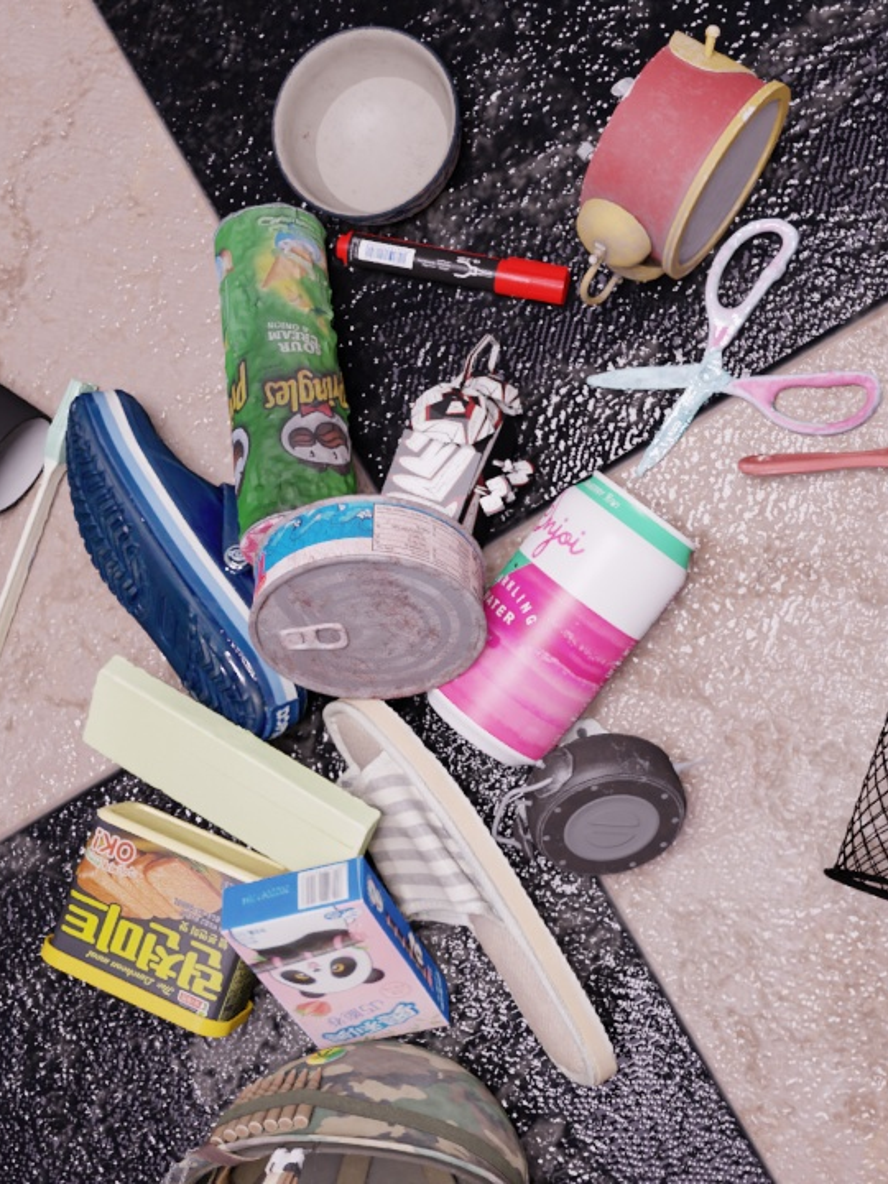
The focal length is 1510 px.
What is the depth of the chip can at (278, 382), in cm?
89.2
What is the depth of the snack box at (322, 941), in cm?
89.1
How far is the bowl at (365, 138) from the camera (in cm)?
92.4
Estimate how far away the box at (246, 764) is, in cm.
91.0
